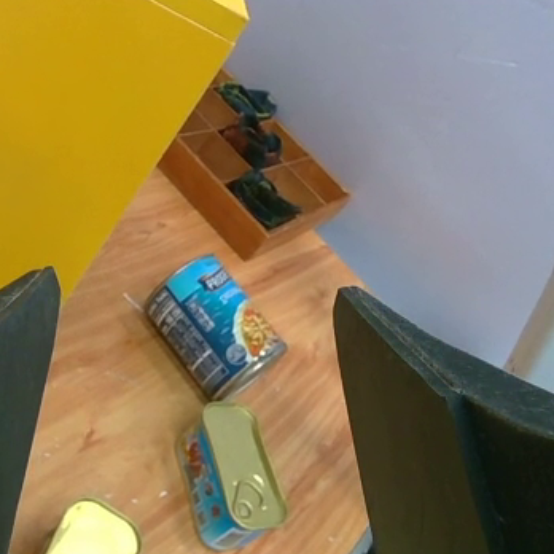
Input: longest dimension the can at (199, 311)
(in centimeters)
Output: Around 11.5 cm
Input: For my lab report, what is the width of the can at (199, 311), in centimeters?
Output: Around 7.8 cm
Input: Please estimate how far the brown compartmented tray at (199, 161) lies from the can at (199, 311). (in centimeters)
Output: Around 26.5 cm
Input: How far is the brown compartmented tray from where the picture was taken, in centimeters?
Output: Around 76.5 cm
